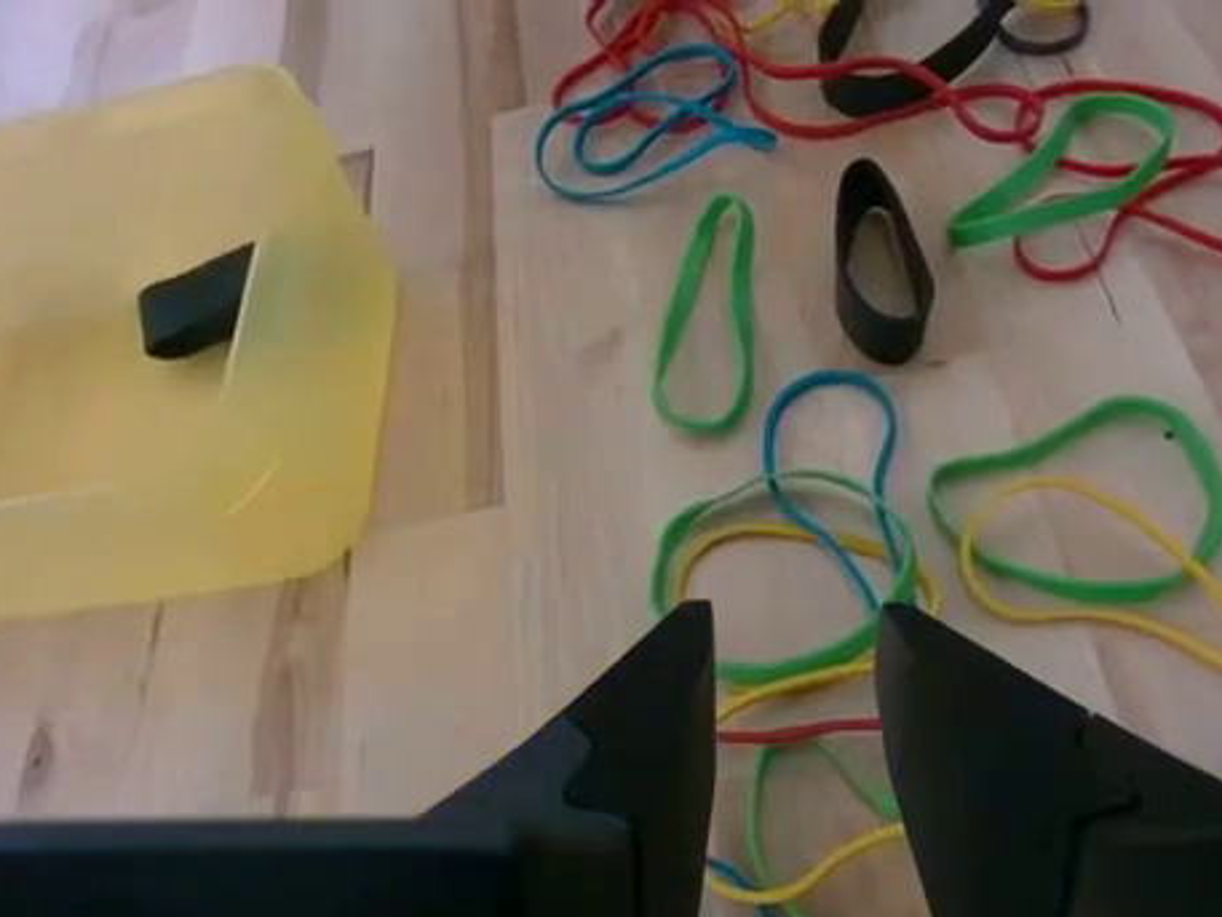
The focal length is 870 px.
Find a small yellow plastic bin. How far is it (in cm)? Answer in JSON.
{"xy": [185, 493], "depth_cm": 17.5}
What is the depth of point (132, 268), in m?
0.27
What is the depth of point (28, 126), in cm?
23.2
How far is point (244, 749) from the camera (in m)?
0.21
